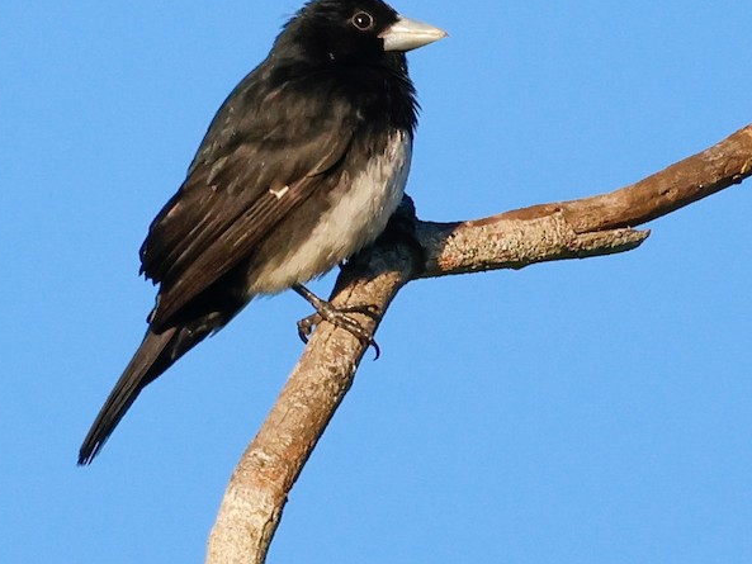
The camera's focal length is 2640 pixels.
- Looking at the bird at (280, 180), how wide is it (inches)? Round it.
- About 2 inches.
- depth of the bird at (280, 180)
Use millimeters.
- About 657 millimeters.
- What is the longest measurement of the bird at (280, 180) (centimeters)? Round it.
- About 14 centimeters.
